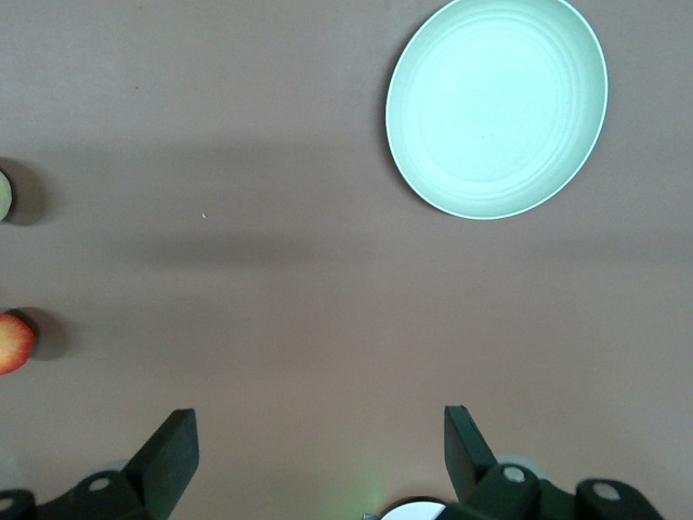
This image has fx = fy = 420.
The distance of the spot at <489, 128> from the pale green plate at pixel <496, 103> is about 0.026 meters.
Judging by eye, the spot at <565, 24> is 0.404 meters from the camera.
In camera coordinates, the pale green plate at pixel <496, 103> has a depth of 0.440 meters.
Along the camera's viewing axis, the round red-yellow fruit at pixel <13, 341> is 0.488 meters out.
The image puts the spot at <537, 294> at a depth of 0.522 meters.
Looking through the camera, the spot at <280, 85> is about 0.435 meters away.
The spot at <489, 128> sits 0.449 meters from the camera.
